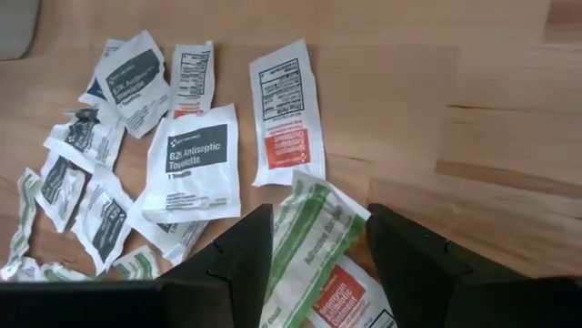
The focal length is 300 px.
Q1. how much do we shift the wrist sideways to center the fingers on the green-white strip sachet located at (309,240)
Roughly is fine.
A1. Left 5 millimeters.

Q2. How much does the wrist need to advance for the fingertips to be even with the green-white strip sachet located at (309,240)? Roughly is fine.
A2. 6 millimeters.

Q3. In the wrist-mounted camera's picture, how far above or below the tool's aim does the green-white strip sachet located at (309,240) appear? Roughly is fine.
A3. Down 16 millimeters.

